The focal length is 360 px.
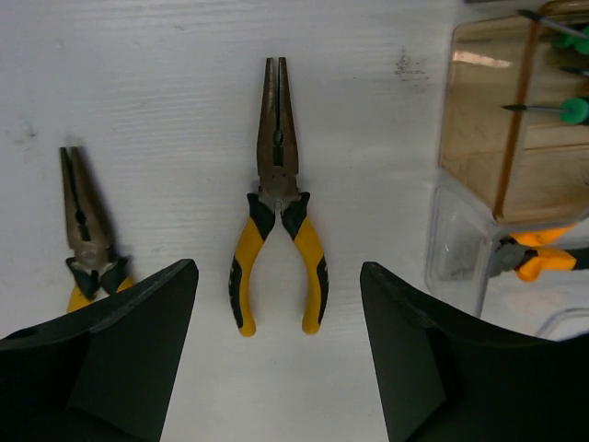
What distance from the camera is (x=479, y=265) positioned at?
0.166 metres

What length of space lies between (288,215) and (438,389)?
0.135 meters

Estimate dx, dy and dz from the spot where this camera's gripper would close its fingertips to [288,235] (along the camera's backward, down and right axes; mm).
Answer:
(-66, -12, 4)

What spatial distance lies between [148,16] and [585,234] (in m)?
0.283

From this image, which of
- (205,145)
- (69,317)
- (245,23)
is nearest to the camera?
(69,317)

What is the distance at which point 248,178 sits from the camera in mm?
197

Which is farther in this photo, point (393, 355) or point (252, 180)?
point (252, 180)

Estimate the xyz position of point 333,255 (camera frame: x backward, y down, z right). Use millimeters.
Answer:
(-224, 18, 27)

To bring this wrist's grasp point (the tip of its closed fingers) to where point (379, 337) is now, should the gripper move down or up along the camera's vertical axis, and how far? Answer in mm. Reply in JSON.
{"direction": "down", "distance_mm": 19}

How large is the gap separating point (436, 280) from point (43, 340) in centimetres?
22.4

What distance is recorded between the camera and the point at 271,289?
9.14 inches

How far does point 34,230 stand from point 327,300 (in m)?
0.176

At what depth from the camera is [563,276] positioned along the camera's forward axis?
24.6 cm

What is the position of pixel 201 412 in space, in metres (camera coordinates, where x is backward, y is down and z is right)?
(-0.281, 0.146, -0.070)

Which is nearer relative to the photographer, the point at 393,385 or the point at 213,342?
the point at 393,385

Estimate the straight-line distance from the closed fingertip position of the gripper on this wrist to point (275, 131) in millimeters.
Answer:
70

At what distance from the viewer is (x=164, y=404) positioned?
0.375ft

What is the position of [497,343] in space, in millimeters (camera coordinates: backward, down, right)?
(-62, 21, 36)

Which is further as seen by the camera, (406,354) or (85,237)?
(85,237)

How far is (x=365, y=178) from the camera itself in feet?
0.665

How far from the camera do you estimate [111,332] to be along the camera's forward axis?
8.1 cm

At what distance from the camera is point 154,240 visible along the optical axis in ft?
0.688

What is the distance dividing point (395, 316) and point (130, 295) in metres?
0.075

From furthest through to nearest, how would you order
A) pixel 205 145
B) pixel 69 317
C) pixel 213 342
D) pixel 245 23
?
pixel 213 342 > pixel 205 145 > pixel 245 23 > pixel 69 317

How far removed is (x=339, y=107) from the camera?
7.25 inches

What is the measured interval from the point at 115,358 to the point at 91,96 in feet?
0.465

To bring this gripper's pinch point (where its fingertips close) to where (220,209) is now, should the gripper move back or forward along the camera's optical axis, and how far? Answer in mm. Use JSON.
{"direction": "forward", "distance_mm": 55}
